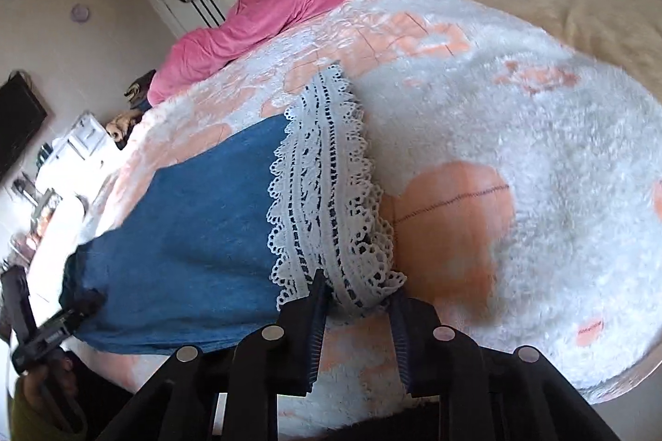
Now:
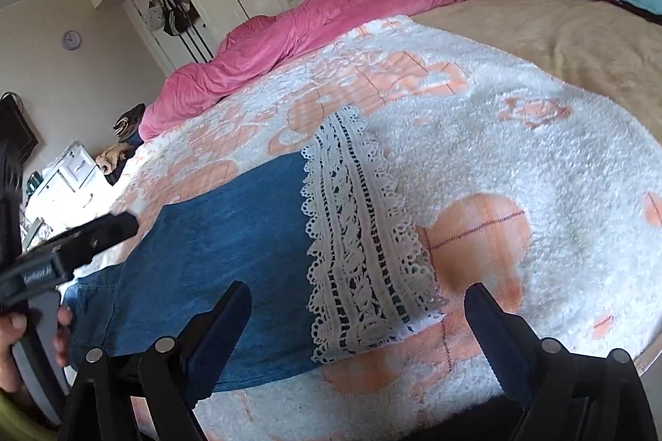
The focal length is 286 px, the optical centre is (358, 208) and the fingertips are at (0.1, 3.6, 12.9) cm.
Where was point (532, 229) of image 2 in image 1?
[516, 207]
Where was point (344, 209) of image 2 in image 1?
[309, 173]
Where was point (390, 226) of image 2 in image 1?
[348, 196]
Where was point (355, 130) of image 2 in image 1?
[336, 90]
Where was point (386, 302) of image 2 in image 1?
[339, 285]
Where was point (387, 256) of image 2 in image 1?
[340, 231]
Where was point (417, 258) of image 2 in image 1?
[367, 235]
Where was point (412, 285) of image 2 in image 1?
[360, 267]
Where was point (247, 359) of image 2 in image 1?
[211, 322]
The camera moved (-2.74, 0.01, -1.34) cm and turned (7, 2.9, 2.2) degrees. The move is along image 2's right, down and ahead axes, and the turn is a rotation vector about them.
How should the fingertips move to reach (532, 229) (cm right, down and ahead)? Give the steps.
Same point in image 1: (516, 207)
Lens distortion: too large to triangulate
Depth ≈ 13.3 cm
Right of the camera ≈ 9.4 cm
Down from the camera ≈ 1.1 cm
From the fingertips = (right, down, depth) − fingertips = (9.4, 1.1, 13.3) − (0.1, 3.6, 12.9) = (9.3, -2.5, 0.4) cm
Between the fingers? no
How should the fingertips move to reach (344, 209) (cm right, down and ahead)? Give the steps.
Same point in image 1: (309, 173)
Lens distortion: small
With the camera's turn undone = (309, 173) rotated by (-7, -2.9, -2.2) degrees = (294, 210)
Disparity in x = 294 − 344 = -50 px
Pixels from centre = 294 − 358 = -64 px
Depth = (focal length × move right − pixels from centre × move ahead) / disparity = (286 × (-2.74) − (-64) × (-1.34)) / (-50) = (-783.64 − 85.76) / (-50) = -869.4 / (-50) = 17.4 cm
Right of the camera = (x − centre x) × depth / focal length = (344 − 358) × 17.4 / 286 = -0.9 cm
Down from the camera = (y − centre y) × depth / focal length = (209 − 208) × 17.4 / 286 = 0.1 cm
From the fingertips = (right, down, depth) − fingertips = (-0.9, 0.1, 17.4) − (0.1, 3.6, 12.9) = (-1.0, -3.5, 4.5) cm
Between the fingers? no
